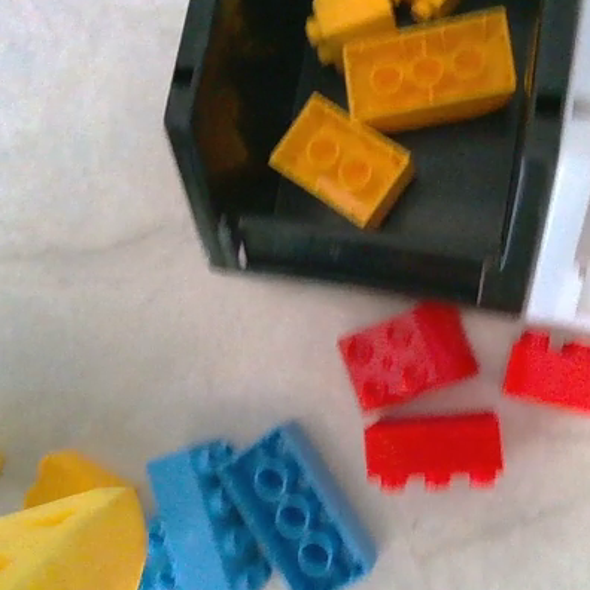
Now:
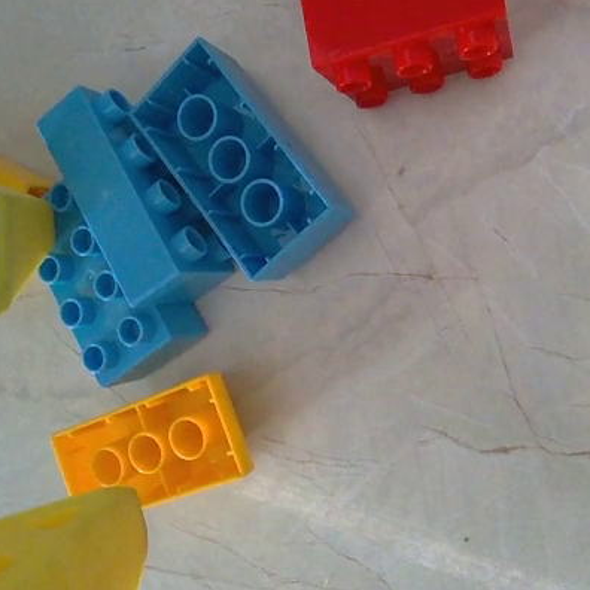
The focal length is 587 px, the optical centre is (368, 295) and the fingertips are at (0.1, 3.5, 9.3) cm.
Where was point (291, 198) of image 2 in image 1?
[336, 558]
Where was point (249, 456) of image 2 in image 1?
out of view
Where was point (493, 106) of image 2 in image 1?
[484, 493]
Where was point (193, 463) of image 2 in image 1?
out of view
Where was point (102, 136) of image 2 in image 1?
[196, 489]
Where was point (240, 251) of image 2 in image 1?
out of view
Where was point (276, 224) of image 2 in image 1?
[323, 576]
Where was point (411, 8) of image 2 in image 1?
[441, 456]
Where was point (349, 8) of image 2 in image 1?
[398, 446]
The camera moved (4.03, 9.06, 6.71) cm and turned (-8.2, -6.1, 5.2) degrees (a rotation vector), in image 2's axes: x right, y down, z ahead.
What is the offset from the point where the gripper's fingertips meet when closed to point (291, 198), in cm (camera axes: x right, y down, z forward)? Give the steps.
Same point in image 1: (336, 558)
Lens distortion: small
Without the rotation = (336, 558) rotated by (8.2, 6.1, -5.2) degrees = (418, 462)
Shift in y = 462 - 198 = 264 px
Pixels from centre = 462 - 295 = 167 px
Depth = (focal length * move down - pixels from centre * move ahead) / shift = (587 * 9.06 - 167 * 6.71) / 264 = (5318.22 - 1120.57) / 264 = 4197.65 / 264 = 15.9 cm
Right of the camera = (x - centre x) * depth / focal length = (291 - 368) * 15.9 / 587 = -2.1 cm
Down from the camera = (y - centre y) * depth / focal length = (198 - 295) * 15.9 / 587 = -2.6 cm
From the fingertips = (right, down, depth) - fingertips = (-2.1, -2.6, 15.9) - (0.1, 3.5, 9.3) = (-2.2, -6.1, 6.6) cm
Between the fingers? no
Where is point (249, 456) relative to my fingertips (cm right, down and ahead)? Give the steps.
Same point in image 1: out of view, so can't triangulate
Depth ~ 17.3 cm
Right of the camera = (x - centre x) * depth / focal length = (249 - 368) * 17.3 / 587 = -3.5 cm
Down from the camera = (y - centre y) * depth / focal length = (456 - 295) * 17.3 / 587 = 4.7 cm
From the fingertips = (right, down, depth) - fingertips = (-3.5, 4.7, 17.3) - (0.1, 3.5, 9.3) = (-3.6, 1.2, 8.0) cm
Between the fingers? no
